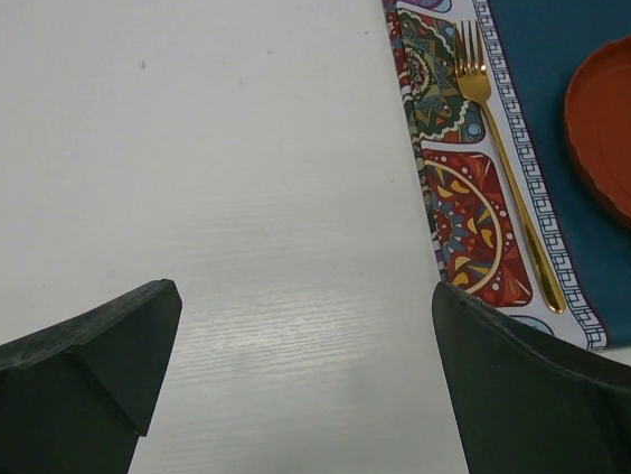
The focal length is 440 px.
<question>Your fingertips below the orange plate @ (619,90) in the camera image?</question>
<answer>Yes</answer>
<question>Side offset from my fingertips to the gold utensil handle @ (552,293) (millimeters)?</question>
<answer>144 to the right</answer>
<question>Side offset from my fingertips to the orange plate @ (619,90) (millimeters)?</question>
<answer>224 to the right</answer>
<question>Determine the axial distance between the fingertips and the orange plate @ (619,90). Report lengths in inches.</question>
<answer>8.2</answer>
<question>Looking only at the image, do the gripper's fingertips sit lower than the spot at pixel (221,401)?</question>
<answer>No</answer>
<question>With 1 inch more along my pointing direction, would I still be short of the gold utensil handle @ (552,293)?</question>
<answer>Yes</answer>
